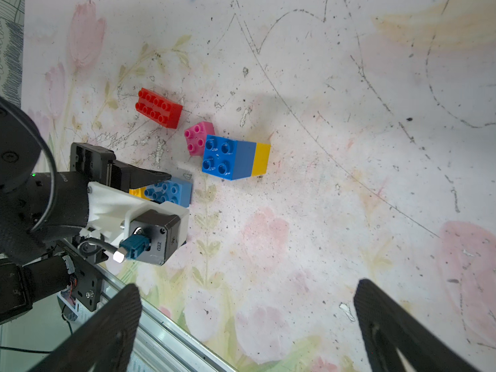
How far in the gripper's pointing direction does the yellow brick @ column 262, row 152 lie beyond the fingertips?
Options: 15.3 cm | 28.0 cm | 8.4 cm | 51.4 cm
15.3 cm
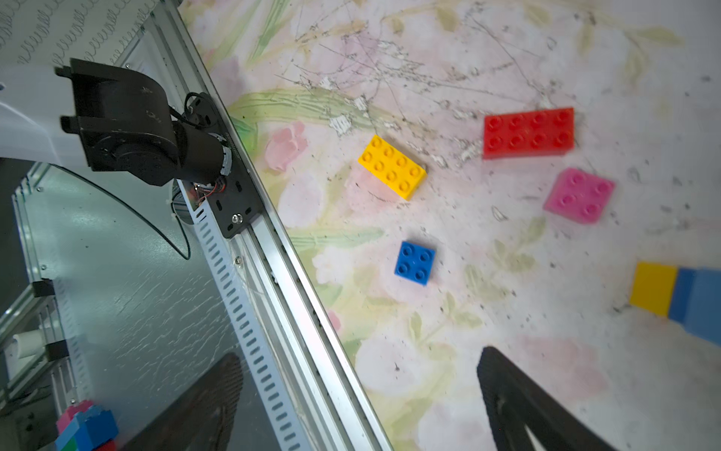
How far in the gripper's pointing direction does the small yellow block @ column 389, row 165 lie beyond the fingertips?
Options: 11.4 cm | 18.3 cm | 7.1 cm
18.3 cm
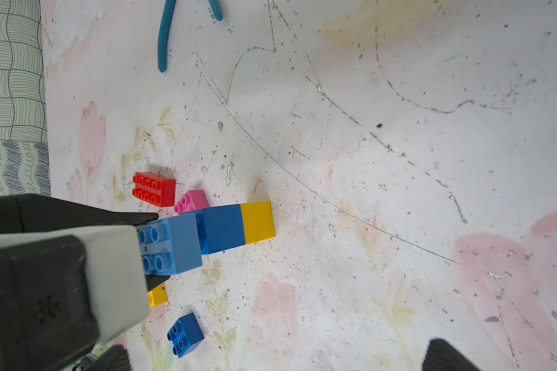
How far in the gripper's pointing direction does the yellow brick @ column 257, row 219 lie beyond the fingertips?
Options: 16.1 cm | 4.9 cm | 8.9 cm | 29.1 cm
16.1 cm
